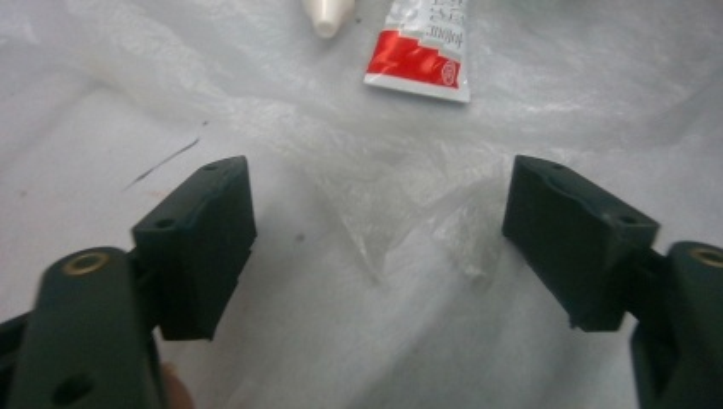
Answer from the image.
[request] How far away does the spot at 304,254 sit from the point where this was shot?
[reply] 0.099 m
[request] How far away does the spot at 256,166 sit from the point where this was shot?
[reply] 0.109 m
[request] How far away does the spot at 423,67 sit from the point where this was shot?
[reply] 0.118 m
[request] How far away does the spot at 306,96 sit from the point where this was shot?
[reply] 0.118 m
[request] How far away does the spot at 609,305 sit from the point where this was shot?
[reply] 0.067 m
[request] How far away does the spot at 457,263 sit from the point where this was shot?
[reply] 0.099 m
